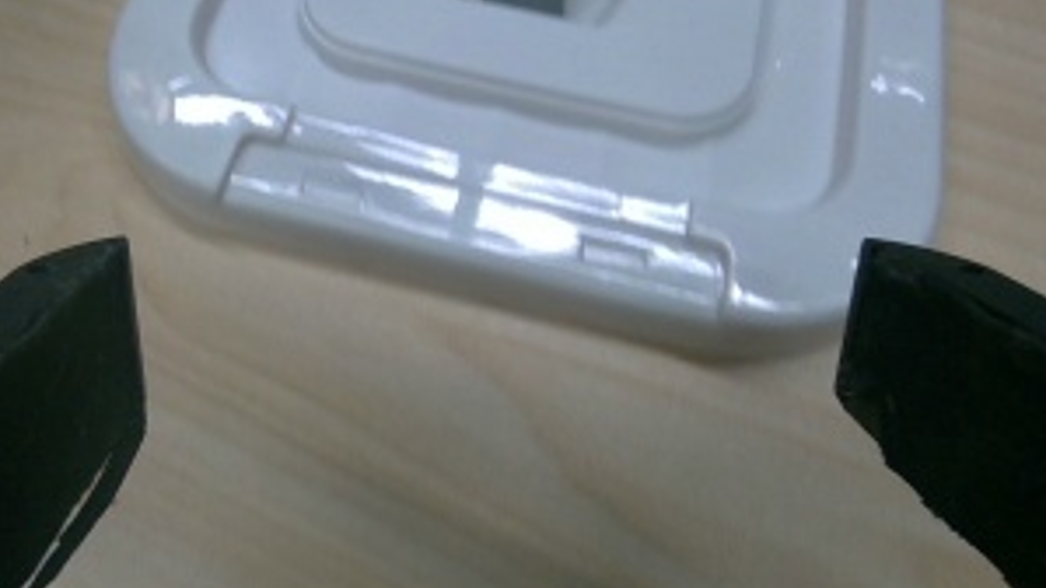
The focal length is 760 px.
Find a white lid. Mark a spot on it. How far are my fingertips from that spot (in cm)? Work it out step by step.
Where the fingertips would meet: pixel (482, 257), depth ≈ 11.2 cm
White lid: pixel (641, 155), depth ≈ 15.4 cm
Ahead = object depth - fingertip depth = 15.4 - 11.2 = 4.2 cm
Right of the fingertips ≈ 3.6 cm
Down from the fingertips ≈ -1.8 cm
Total distance = √(ahead² + right² + down²) = √(4.2² + 3.6² + (-1.8)²) = 5.8 cm
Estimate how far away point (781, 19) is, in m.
0.173
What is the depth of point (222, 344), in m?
0.141
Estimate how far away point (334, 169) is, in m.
0.147
